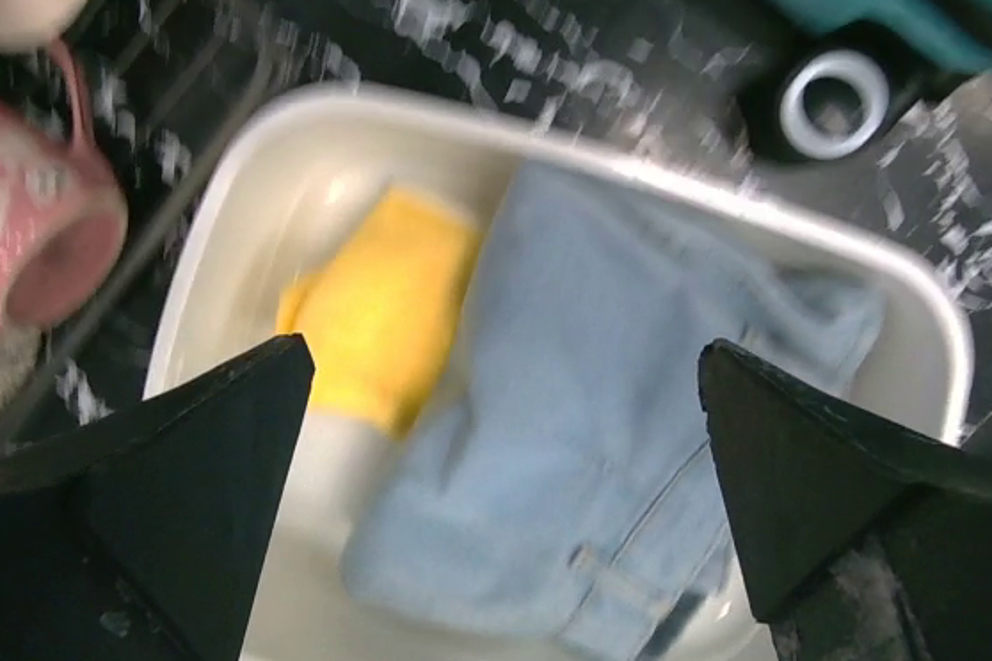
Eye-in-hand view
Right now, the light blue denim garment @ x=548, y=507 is 21.4 centimetres from the gripper tips.
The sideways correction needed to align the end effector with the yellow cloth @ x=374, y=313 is 6.5 centimetres to the left.
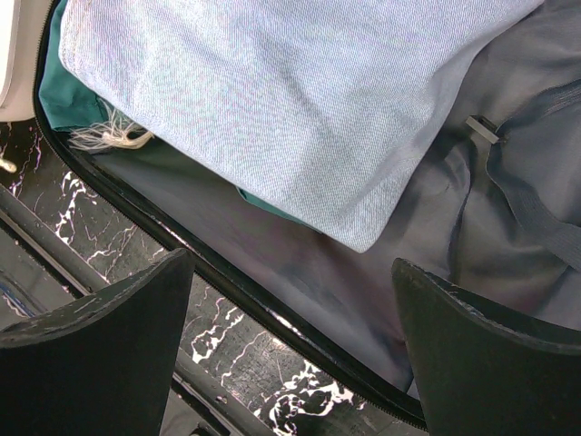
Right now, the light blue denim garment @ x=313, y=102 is 12.1 centimetres from the gripper tips.
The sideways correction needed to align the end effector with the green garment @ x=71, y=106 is 16.5 centimetres to the left.
